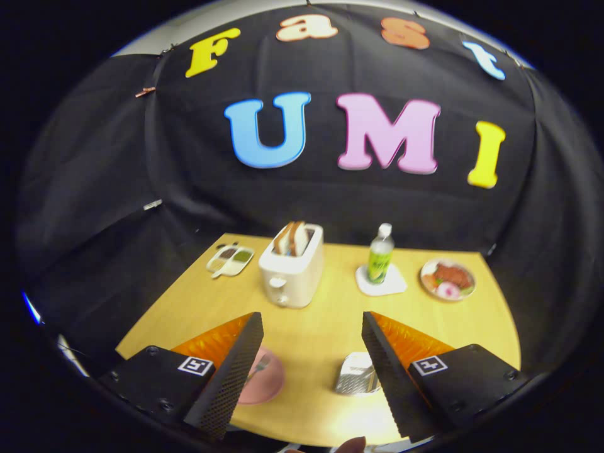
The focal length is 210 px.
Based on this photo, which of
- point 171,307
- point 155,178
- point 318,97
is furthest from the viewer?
point 155,178

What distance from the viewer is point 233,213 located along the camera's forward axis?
2.968 ft

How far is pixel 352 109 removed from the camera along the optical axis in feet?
1.852

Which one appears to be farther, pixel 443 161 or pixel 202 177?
pixel 202 177

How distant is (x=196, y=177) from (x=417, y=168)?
91.7 centimetres

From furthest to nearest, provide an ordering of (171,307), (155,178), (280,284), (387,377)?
(155,178)
(171,307)
(280,284)
(387,377)

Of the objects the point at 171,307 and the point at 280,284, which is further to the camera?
the point at 171,307

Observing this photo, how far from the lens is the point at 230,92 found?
0.603m

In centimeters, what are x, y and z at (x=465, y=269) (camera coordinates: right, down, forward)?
(54.1, 15.9, 51.1)

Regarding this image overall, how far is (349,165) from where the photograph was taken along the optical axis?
2.215 feet

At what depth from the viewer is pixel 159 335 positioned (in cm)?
40.3

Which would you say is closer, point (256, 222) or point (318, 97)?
point (318, 97)

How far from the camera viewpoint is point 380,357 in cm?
8.7

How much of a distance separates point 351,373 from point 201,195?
964 millimetres

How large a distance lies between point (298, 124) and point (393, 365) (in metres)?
0.747

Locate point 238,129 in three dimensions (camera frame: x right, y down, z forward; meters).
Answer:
(-0.249, -0.427, 0.689)

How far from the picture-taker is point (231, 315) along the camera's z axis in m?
0.499

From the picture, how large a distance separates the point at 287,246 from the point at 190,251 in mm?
786

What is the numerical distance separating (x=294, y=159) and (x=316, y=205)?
218mm

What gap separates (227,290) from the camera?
59.9 centimetres

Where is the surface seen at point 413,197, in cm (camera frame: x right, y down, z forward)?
(40.6, -12.8, 67.1)

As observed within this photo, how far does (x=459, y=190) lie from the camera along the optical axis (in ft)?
1.973

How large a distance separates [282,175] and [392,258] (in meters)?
0.543
